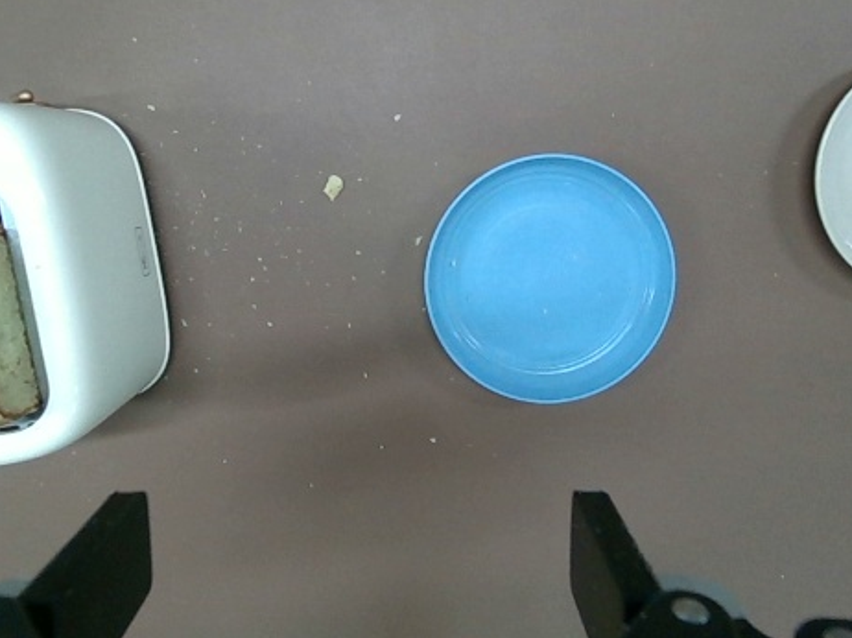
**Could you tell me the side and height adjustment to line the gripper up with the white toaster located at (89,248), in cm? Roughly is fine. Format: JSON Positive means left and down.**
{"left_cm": 19, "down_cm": -3}

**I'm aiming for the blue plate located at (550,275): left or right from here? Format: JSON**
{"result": "right"}

